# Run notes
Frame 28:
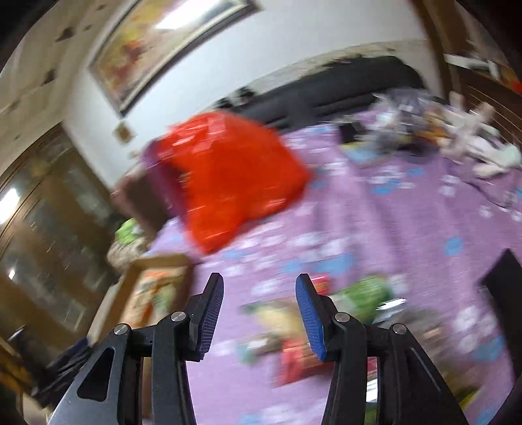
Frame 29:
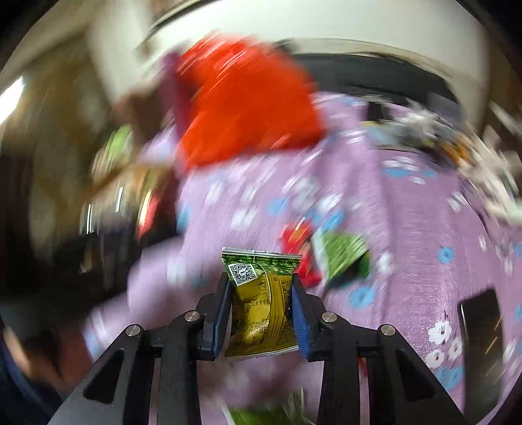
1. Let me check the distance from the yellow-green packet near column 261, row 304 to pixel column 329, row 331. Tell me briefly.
Close to 4.0 cm.
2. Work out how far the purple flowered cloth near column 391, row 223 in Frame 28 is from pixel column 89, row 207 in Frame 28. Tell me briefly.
Around 350.9 cm, point to point.
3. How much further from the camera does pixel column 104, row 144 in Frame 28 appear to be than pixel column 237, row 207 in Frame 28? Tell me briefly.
Roughly 175.0 cm farther from the camera.
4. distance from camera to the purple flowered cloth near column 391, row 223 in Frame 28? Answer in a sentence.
I'd estimate 21.3 cm.
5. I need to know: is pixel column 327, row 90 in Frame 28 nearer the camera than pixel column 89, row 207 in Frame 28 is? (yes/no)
yes
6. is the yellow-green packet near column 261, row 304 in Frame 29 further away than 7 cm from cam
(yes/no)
yes
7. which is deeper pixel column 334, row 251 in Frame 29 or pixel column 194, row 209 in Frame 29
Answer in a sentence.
That would be pixel column 194, row 209 in Frame 29.
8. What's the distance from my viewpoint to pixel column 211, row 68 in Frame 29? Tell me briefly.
About 22.6 cm.
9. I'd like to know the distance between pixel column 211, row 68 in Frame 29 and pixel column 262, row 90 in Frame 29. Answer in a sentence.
That's roughly 8.7 cm.
